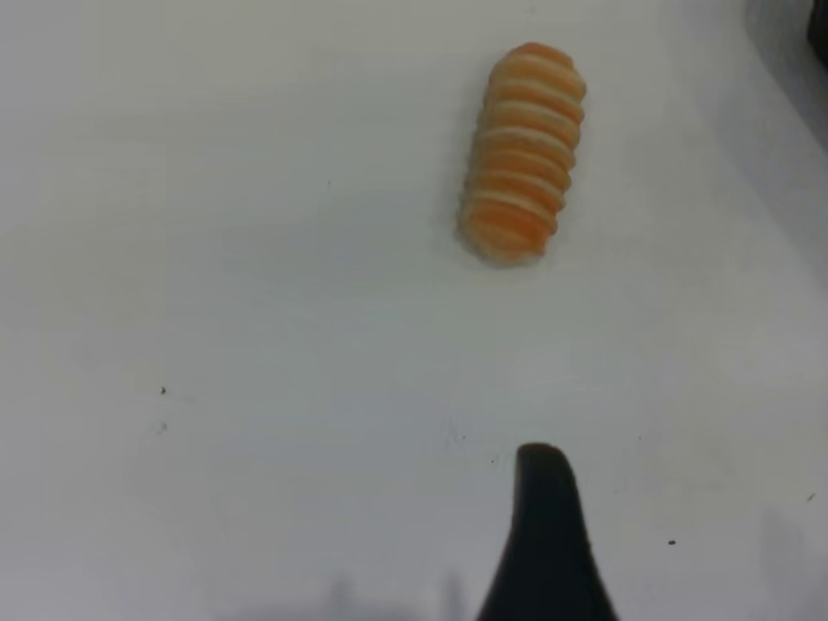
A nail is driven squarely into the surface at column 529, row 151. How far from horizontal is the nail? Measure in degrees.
85
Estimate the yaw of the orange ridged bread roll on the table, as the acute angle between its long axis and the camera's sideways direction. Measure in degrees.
77
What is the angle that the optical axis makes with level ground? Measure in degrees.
69
